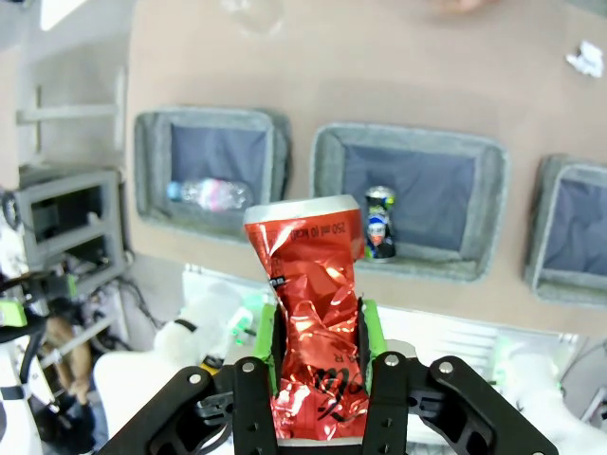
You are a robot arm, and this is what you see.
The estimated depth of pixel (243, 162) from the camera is 616 mm.
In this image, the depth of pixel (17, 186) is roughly 1108 mm.
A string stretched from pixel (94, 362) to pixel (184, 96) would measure 2791 mm.
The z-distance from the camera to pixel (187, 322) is 731 mm.
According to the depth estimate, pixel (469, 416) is 84 mm from the camera.
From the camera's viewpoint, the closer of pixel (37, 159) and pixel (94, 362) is pixel (37, 159).
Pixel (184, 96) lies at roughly 616 mm from the camera.
